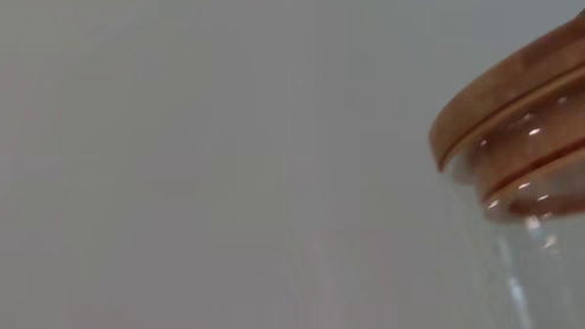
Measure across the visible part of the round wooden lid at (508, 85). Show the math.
True size ≈ 1.5 cm
Edge pixels: (496, 66), (524, 109)
Apparent size = sqrt((524 - 496)^2 + (109 - 66)^2) = 51 px
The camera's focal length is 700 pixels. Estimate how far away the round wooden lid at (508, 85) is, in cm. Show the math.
Depth = focal length * true size / apparent size = 700 * 1.5 / 51 = 20.6 cm
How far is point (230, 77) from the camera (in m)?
0.408
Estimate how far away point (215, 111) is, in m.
0.409
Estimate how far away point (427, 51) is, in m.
0.369
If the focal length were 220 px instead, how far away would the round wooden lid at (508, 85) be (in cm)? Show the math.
Depth = focal length * true size / apparent size = 220 * 1.5 / 51 = 6.5 cm
